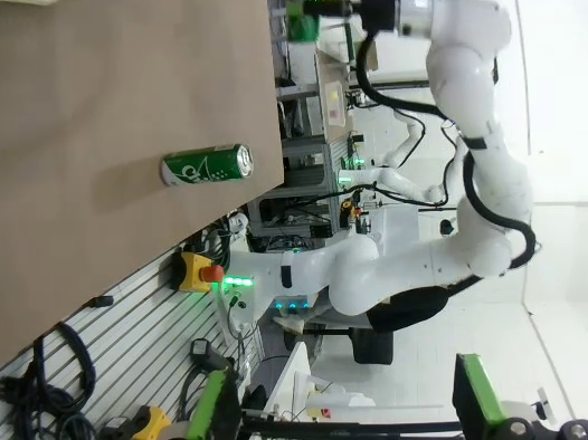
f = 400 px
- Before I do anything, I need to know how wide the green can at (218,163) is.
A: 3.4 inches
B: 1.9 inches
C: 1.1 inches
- B: 1.9 inches
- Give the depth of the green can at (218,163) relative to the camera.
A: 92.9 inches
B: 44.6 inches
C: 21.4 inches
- C: 21.4 inches
